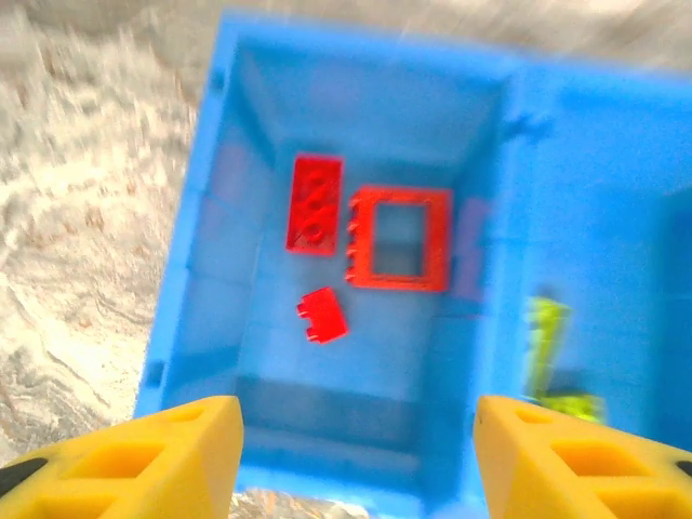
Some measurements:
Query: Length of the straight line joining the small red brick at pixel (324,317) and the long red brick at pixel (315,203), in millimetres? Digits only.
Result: 74
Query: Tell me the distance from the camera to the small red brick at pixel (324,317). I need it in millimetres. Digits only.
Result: 259
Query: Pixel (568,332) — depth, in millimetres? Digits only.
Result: 285
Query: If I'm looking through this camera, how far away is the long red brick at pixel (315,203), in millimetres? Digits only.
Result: 277
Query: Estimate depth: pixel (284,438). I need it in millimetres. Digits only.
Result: 273
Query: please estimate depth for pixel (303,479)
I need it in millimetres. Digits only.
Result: 228
